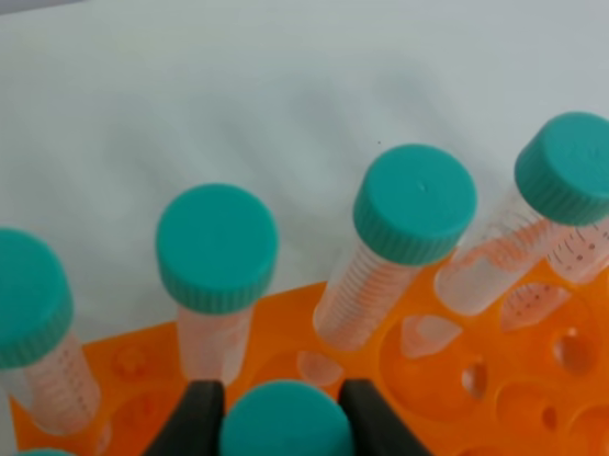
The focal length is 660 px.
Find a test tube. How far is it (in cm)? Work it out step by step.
Location: (285, 449)
Edge pixels: (218, 453), (353, 453)
Size in pixels = 353 − 218 = 135 px
Actual size ≈ 1.9 cm
Depth = focal length × actual size / size in pixels = 660 × 1.9 / 135 = 9.3 cm
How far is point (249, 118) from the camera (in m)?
0.28
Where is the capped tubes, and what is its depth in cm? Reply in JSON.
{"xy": [214, 247], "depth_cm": 10.8}
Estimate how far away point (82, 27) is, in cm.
28.3
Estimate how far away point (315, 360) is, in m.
0.18
